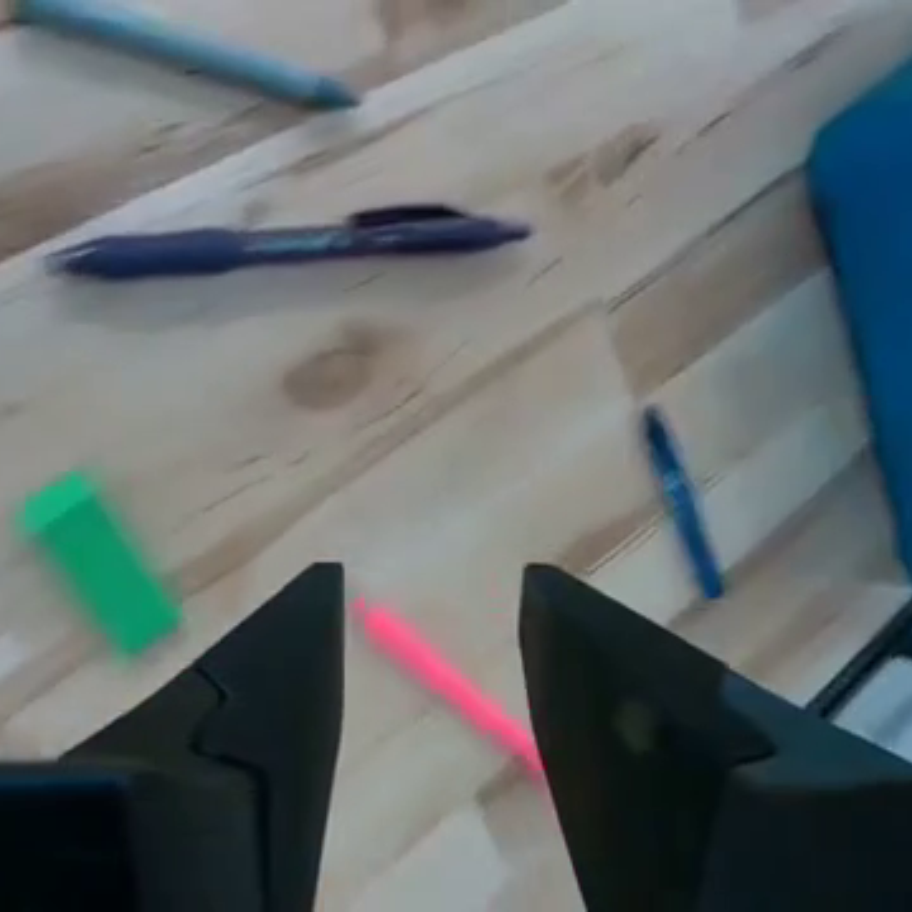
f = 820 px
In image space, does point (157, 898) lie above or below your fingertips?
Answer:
below
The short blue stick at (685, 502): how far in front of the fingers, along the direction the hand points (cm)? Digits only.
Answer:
19
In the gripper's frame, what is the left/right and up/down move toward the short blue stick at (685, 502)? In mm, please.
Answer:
right by 110, then down by 66
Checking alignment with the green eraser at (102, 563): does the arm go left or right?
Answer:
left
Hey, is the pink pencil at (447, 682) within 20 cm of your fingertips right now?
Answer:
yep
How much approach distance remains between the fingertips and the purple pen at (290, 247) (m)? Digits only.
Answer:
0.13
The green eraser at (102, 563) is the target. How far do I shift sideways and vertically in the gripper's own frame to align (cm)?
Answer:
left by 8, then down by 4
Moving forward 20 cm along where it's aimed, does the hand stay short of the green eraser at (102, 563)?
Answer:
nope
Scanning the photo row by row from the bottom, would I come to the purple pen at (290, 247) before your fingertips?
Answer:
nope
